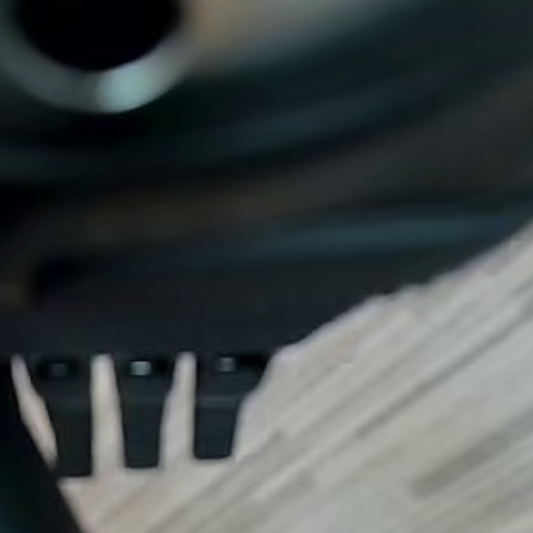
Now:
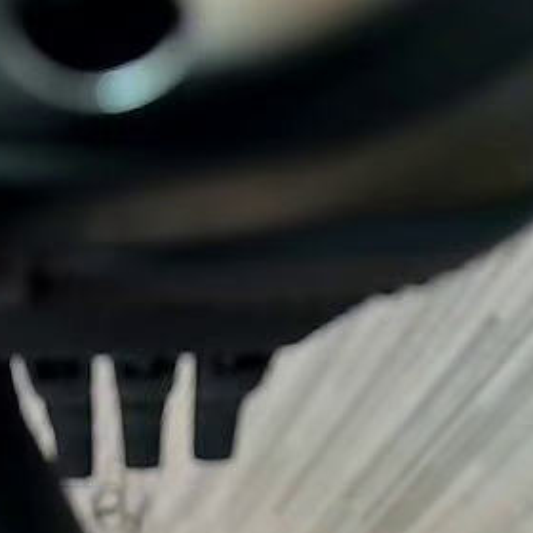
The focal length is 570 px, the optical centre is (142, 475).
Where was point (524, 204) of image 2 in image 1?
on the gripper
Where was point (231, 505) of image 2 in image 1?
hidden
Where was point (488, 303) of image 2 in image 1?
[282, 420]
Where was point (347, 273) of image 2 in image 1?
on the gripper
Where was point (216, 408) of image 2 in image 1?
on the gripper
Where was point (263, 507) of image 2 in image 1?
hidden
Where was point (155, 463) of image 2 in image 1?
on the gripper
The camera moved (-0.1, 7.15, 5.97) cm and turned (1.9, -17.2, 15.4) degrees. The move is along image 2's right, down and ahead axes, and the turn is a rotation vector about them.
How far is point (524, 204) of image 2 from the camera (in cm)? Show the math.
In image 1: it moves with the camera, so can't triangulate
Estimated depth ~ 5.6 cm
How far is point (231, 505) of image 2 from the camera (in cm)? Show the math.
In image 1: hidden, so can't triangulate
Estimated depth ~ 122.1 cm
